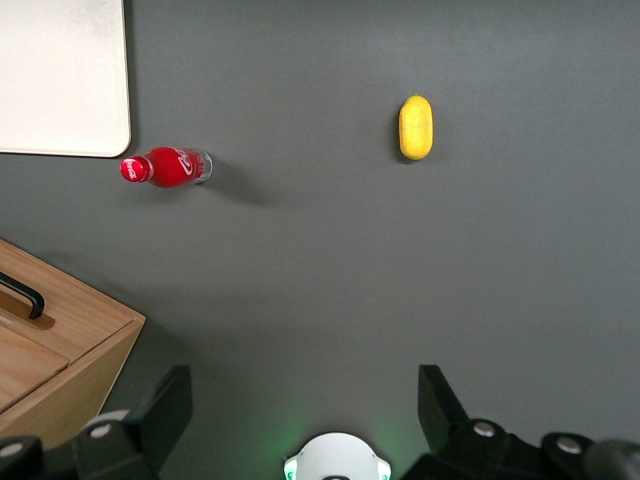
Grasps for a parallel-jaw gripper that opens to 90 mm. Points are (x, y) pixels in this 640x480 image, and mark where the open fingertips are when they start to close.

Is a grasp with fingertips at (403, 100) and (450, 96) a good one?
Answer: No

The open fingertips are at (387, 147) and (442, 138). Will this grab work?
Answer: Yes

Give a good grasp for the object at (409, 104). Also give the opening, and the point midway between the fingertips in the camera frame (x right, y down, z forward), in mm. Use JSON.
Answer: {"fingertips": [[390, 130], [436, 126]], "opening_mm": 64, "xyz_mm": [123, -156, 533]}

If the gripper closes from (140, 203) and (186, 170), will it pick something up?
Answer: No

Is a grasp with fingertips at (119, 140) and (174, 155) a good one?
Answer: No

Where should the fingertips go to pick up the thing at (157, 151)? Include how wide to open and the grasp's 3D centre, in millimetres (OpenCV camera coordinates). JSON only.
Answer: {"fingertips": [[128, 190], [159, 144]], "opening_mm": 67, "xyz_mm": [-207, -84, 439]}

